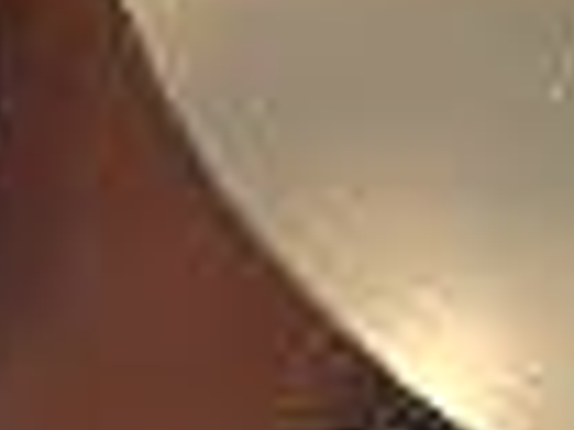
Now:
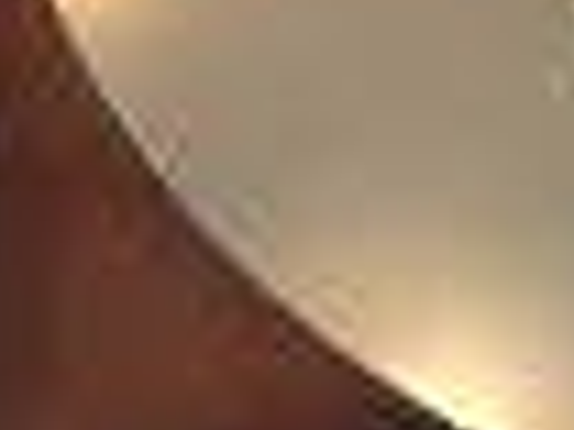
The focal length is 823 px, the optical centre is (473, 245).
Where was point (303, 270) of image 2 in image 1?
[296, 225]
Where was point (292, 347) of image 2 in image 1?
[276, 292]
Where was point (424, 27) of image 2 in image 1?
[443, 17]
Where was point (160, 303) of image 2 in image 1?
[166, 232]
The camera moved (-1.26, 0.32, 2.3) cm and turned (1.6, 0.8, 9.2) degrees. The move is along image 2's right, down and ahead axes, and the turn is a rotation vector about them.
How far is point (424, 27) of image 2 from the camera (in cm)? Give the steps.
Same point in image 1: (443, 17)
Lens distortion: small
Without the rotation = (443, 17) rotated by (-1.6, -0.8, -9.2) degrees = (398, 50)
Shift in x = 398 - 424 = -26 px
Pixels from centre = 398 - 473 = -75 px
Depth = (focal length * move right - pixels from centre * move ahead) / shift = (823 * (-1.26) - (-75) * 2.3) / (-26) = (-1036.98 - (-172.5)) / (-26) = -864.48 / (-26) = 33.2 cm
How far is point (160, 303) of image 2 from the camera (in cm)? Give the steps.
Same point in image 1: (166, 232)
Lens distortion: too large to triangulate
Depth: about 135.6 cm
